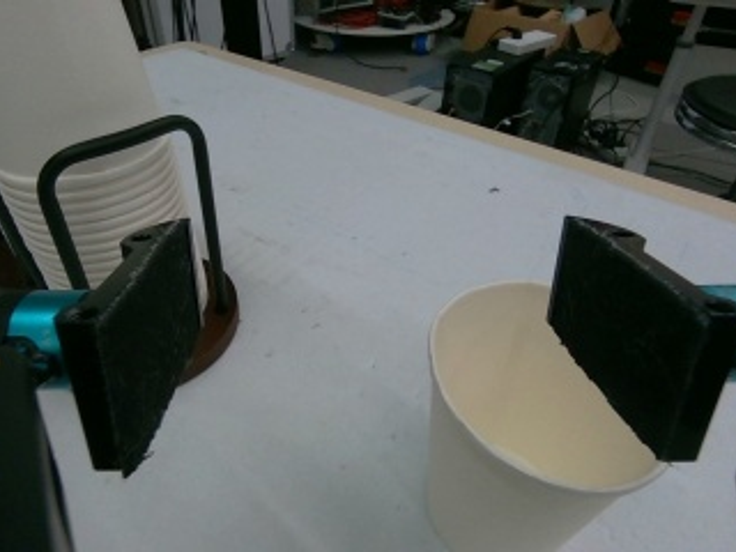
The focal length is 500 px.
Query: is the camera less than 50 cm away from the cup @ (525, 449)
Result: yep
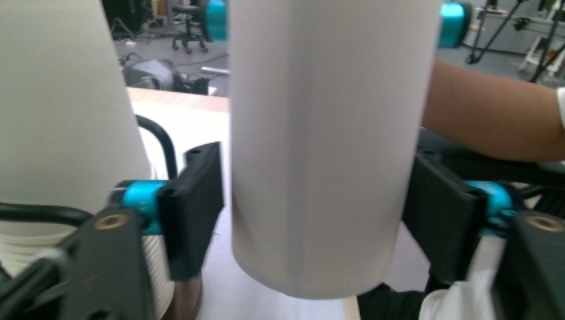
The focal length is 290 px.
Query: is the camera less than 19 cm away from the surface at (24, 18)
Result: yep
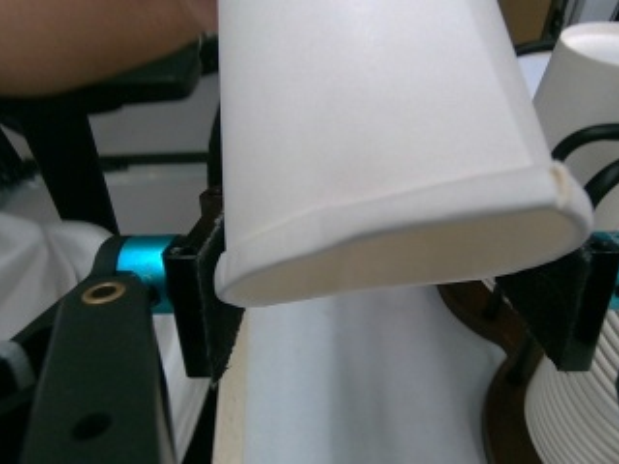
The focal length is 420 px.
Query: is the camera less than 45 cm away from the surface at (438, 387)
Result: yep
